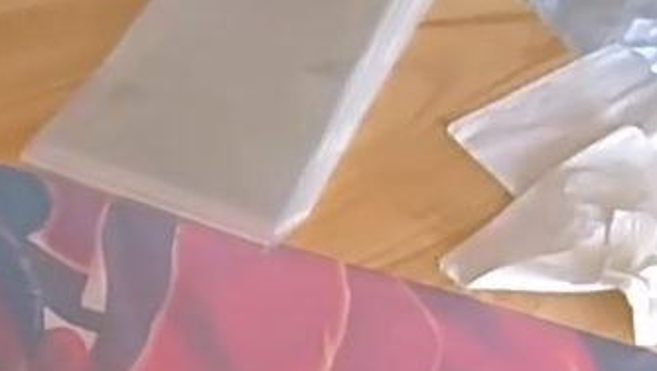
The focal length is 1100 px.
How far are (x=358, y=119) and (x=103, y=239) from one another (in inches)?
6.54

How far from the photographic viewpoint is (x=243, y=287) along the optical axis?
1.849 ft

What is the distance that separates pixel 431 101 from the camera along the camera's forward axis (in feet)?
2.212

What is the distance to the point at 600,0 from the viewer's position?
1.458 metres

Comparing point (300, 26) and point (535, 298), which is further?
point (300, 26)

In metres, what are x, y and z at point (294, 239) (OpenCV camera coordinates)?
(-0.018, 0.029, 0.588)

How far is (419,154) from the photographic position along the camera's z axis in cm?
64.0

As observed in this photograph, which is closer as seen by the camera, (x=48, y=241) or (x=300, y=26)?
(x=48, y=241)

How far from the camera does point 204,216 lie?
58.5 cm

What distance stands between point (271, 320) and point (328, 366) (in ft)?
0.121

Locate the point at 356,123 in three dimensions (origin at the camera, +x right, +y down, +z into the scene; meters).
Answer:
(0.016, -0.036, 0.640)

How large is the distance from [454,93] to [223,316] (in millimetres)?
221

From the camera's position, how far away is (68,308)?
541mm

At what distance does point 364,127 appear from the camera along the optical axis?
2.112ft

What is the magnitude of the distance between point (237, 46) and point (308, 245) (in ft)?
0.449

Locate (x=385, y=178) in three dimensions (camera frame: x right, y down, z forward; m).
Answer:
(0.032, -0.004, 0.624)

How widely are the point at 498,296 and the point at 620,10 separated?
3.124 ft

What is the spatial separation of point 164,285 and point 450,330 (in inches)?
5.81

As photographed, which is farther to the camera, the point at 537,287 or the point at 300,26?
the point at 300,26

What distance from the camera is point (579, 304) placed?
1.879ft

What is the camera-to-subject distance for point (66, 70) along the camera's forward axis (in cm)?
66.2
